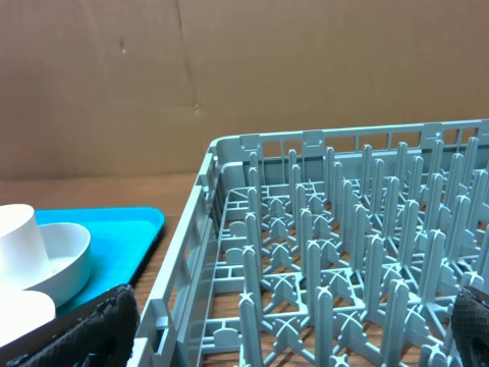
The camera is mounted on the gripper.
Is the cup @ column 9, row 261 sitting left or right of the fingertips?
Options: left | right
left
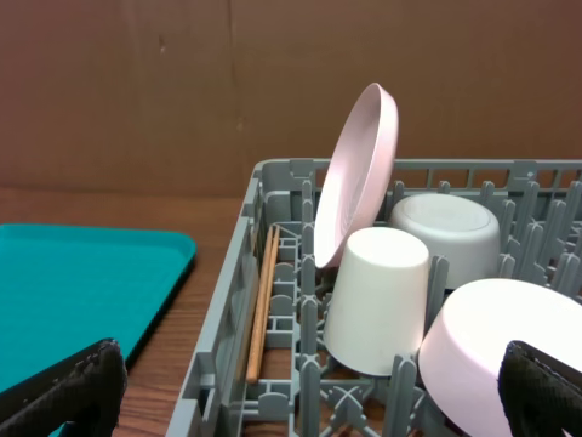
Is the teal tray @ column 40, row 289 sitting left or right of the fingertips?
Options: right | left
left
